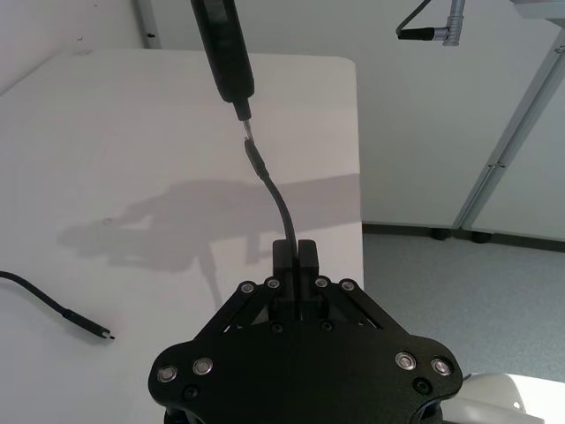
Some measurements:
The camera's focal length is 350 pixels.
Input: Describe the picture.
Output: A black gripper holds a thin dark cable upright over a white table, with its tip meeting a black-handled object, while another cable end lies to the left.
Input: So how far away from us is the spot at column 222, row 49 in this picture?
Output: Approx. 22.9 centimeters
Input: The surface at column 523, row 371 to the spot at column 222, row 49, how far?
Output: Approx. 145.8 centimeters
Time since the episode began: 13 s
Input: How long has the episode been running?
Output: 13 seconds so far
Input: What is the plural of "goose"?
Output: The plural of "goose" is "geese".
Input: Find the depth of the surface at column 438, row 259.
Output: Approx. 152.1 centimeters
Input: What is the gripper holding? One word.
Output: Cable
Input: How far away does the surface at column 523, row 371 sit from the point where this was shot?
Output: Approx. 119.1 centimeters
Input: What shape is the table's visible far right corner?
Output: The corner is rounded.
